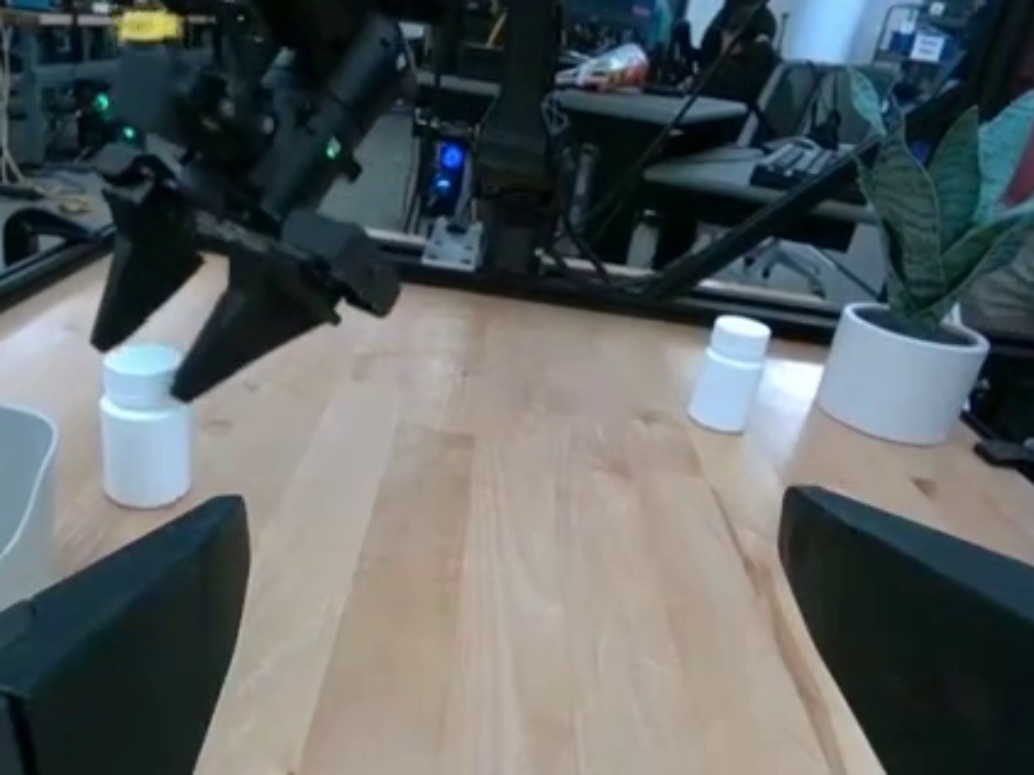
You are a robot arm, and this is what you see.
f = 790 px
Input: Does a leftward nudge carry the white cap at (x=140, y=365) away from the centre or toward the centre of the image?
Output: away from the centre
Input: If the gripper is at the image centre, which way, right or left, must it move in the image to reach the bottle at (x=145, y=419)?
Output: left
